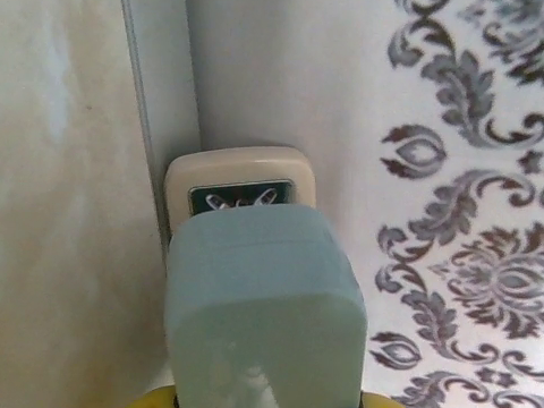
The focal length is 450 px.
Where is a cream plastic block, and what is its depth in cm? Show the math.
Location: (218, 169)
Edge pixels: (165, 195), (310, 170)
Size in the image = √((310 - 165)² + (195 - 170)²) = 147 px
Actual size ≈ 3.7 cm
Depth = focal length × actual size / size in the image = 450 × 3.7 / 147 = 11.3 cm
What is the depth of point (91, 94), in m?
0.07
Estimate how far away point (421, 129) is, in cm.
10.5
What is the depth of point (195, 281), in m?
0.07
